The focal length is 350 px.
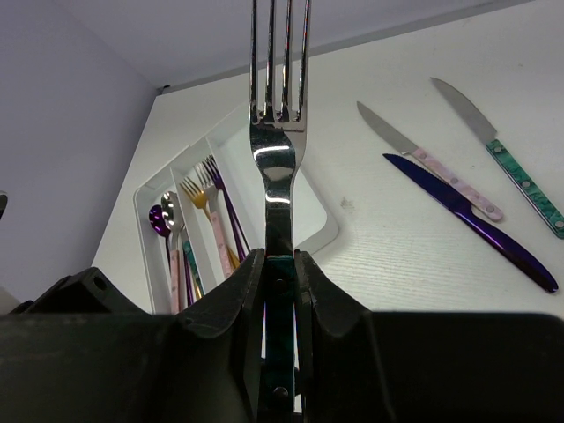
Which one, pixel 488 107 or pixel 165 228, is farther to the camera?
pixel 165 228

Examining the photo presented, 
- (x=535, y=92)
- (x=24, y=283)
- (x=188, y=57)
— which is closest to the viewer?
(x=535, y=92)

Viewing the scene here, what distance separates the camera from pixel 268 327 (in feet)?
0.425

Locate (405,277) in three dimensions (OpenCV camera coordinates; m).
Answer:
(0.128, 0.068, 0.350)

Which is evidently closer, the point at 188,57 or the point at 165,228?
the point at 165,228

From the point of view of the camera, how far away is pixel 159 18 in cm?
60.3

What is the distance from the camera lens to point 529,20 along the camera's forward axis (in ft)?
1.276

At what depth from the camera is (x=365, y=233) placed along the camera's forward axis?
390mm

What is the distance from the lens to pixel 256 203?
485 millimetres

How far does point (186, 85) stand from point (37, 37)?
27.1 cm

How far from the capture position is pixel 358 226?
39.8cm

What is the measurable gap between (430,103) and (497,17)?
0.132 metres

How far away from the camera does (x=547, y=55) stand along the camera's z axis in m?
0.363

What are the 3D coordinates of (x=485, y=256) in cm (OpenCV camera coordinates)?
(19.2, 4.3, 32.1)

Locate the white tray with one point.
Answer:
[328,230]

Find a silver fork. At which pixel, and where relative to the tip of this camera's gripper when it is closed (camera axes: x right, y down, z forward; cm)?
(278, 132), offset (0.0, -5.4, 0.0)

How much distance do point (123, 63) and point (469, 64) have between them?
0.670 metres

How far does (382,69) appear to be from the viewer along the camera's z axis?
0.468 metres

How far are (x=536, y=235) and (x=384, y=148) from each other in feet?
0.592
